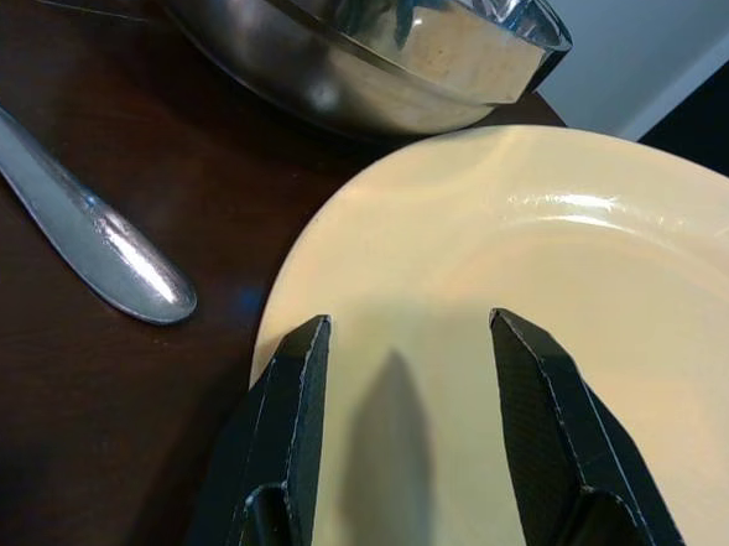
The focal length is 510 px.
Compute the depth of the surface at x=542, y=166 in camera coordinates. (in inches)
7.1 in
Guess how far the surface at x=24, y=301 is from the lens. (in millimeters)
102 mm
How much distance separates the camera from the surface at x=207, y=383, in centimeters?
11.0 cm
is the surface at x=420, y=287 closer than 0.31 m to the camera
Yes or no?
yes
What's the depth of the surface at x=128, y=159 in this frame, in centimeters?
13.7 cm
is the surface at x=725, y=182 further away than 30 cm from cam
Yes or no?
no
